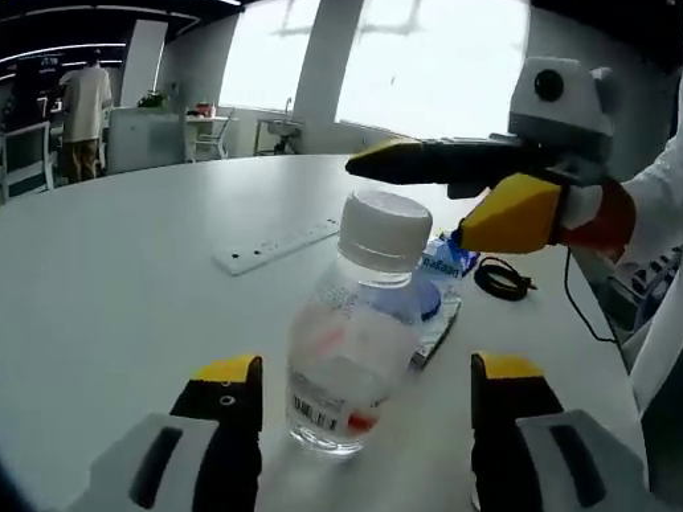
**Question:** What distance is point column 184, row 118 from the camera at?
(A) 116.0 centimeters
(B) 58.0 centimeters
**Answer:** (A)

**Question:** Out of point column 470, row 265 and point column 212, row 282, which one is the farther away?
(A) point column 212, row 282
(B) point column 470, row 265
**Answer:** (B)

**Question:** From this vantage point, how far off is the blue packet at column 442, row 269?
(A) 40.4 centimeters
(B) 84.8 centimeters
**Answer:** (A)

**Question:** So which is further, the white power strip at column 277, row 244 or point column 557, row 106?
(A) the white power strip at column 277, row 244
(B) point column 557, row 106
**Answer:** (A)

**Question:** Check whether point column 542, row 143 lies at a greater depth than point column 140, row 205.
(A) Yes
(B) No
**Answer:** (B)

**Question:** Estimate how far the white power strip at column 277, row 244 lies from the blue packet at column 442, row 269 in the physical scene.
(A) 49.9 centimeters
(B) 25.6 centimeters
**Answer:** (B)

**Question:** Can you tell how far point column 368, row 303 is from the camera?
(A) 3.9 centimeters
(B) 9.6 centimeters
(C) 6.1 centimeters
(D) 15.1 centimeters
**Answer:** (B)

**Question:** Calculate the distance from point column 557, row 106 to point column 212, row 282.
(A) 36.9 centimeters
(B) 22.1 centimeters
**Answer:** (A)

